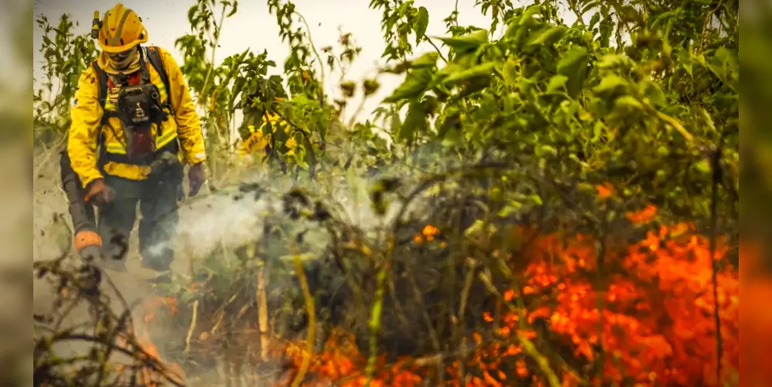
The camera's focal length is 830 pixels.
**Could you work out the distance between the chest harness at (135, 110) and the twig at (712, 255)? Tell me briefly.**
About 9.5 feet apart.

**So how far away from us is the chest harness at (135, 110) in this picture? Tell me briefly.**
Roughly 14.0 feet.

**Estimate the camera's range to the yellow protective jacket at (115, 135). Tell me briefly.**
14.0 feet from the camera.

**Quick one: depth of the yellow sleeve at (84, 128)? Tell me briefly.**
14.0 feet.

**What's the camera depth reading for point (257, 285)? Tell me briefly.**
Close to 13.5 feet.

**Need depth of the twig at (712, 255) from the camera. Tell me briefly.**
Approximately 12.3 feet.

